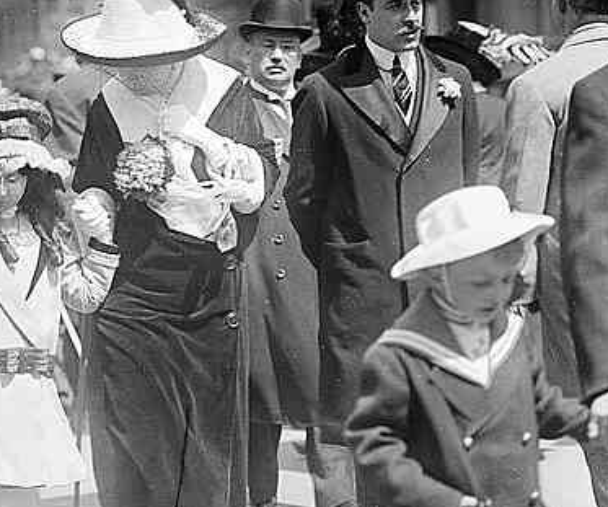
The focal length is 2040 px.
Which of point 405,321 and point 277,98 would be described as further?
point 277,98

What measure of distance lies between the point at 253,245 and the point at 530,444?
3476mm

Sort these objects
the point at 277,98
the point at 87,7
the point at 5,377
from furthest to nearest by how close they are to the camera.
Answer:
the point at 277,98
the point at 87,7
the point at 5,377

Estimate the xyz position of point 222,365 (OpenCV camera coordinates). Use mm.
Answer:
(-226, 312, 5658)

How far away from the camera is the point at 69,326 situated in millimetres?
5644

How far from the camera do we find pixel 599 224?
3899 mm

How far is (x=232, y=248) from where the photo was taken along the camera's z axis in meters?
5.64

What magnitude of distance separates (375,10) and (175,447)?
1.33 metres

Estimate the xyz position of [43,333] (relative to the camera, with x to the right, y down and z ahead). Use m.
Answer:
(-0.70, 0.21, 5.45)

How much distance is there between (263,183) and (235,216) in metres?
0.12

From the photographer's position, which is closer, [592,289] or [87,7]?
[592,289]

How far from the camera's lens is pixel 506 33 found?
7960 mm

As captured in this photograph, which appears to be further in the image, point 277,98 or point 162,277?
point 277,98

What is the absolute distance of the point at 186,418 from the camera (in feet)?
18.4

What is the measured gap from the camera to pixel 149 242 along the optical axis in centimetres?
558

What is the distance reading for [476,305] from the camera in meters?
3.94

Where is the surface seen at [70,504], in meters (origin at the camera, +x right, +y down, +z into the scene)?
(-0.88, 0.95, 7.70)

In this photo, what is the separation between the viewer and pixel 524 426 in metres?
4.03

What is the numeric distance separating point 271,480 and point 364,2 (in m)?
2.24

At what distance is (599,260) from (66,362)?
5.93 m

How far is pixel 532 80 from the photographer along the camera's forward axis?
5.85 metres

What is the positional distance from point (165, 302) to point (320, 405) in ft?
1.91

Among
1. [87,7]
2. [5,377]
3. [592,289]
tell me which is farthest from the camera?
[87,7]
